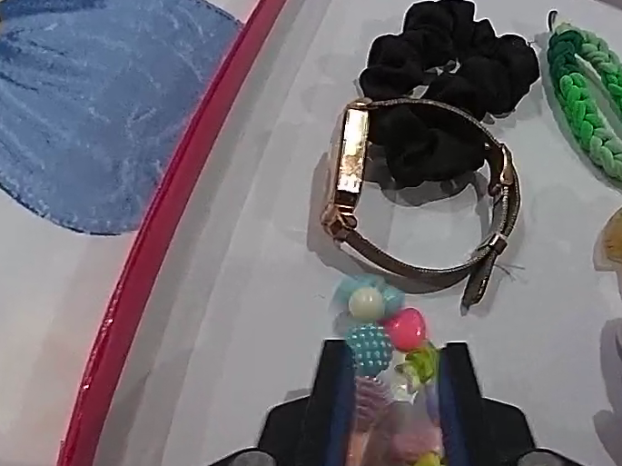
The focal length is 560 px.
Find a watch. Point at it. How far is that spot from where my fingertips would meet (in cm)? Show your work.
Where the fingertips would meet: pixel (392, 364), depth ≈ 13.1 cm
Watch: pixel (351, 147), depth ≈ 15.7 cm
Forward = object depth - fingertip depth = 15.7 - 13.1 = 2.6 cm
Right of the fingertips ≈ -1.2 cm
Down from the fingertips ≈ -5.5 cm
Distance = √(forward² + right² + down²) = √(2.6² + (-1.2)² + (-5.5)²) = 6.2 cm
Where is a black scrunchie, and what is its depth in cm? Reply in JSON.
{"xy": [427, 147], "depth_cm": 17.2}
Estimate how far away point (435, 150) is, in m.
0.17
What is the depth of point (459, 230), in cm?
17.6
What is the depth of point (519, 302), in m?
0.17
